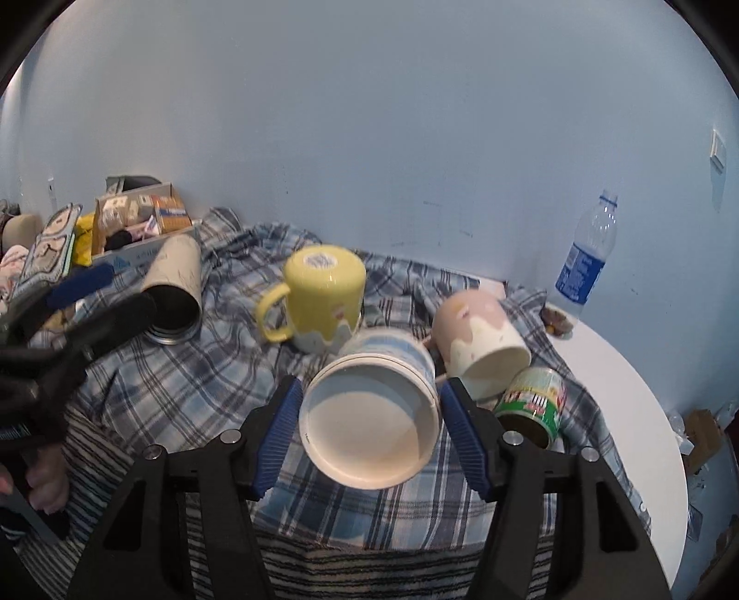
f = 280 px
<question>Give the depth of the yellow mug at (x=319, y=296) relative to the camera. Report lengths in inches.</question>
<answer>10.1 inches</answer>
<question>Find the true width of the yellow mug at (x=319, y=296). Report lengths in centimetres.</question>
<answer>9.0 centimetres</answer>
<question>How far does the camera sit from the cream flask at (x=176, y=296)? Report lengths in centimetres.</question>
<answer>28.1 centimetres</answer>
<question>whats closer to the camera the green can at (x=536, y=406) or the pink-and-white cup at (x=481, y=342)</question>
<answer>The green can</answer>
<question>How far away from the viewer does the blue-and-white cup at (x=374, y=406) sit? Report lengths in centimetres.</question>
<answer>10.9 centimetres</answer>
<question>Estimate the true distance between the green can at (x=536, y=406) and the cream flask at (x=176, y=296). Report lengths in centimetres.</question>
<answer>38.5 centimetres</answer>
